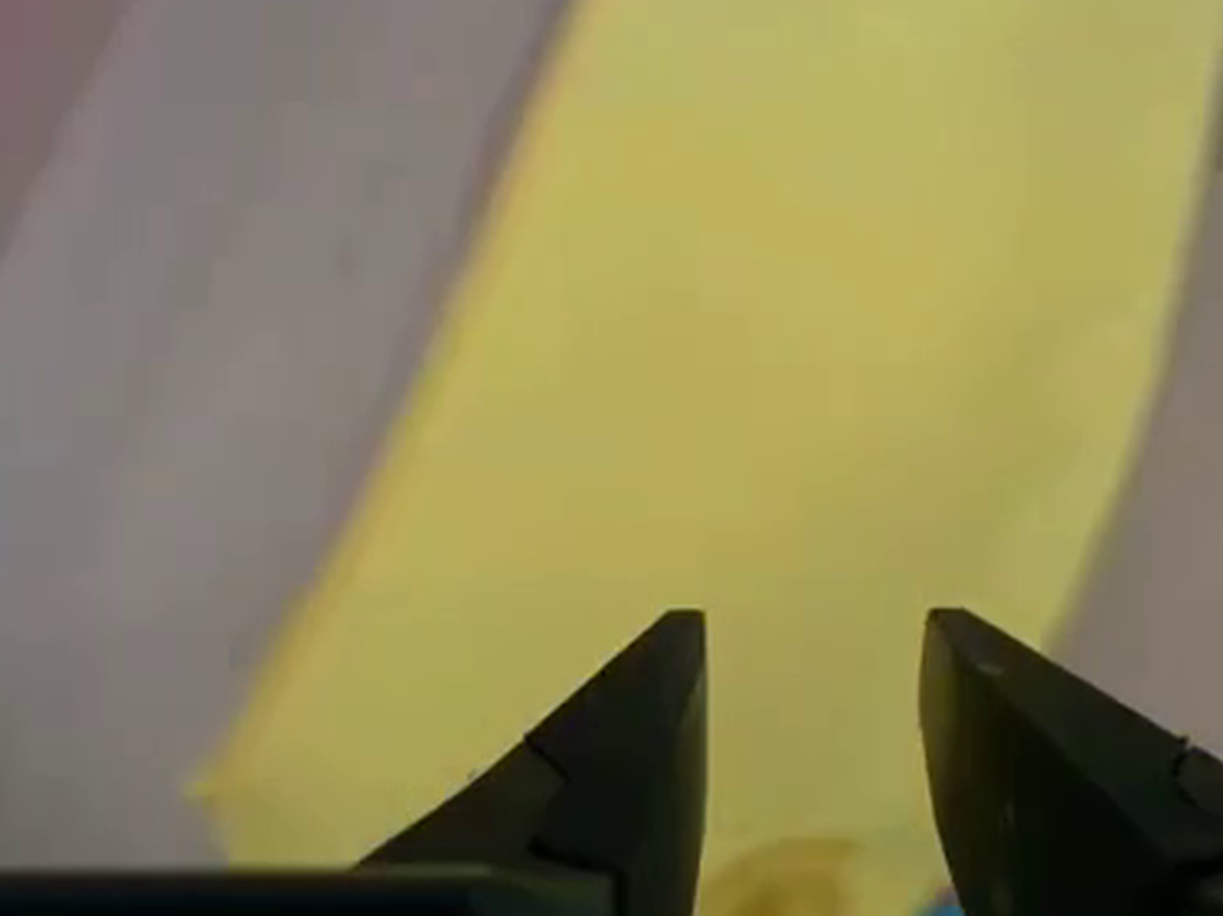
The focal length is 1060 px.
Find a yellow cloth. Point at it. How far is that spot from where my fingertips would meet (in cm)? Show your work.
Where the fingertips would meet: pixel (807, 676), depth: about 11.0 cm
Yellow cloth: pixel (776, 413), depth: about 22.6 cm
Ahead = object depth - fingertip depth = 22.6 - 11.0 = 11.6 cm
Right of the fingertips: about 0.4 cm
Down from the fingertips: about -3.6 cm
Distance = sqrt(ahead^2 + right^2 + down^2) = sqrt(11.6^2 + 0.4^2 + (-3.6)^2) = 12.2 cm
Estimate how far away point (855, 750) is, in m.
0.206
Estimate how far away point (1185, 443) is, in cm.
22.7
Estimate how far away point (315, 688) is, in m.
0.208
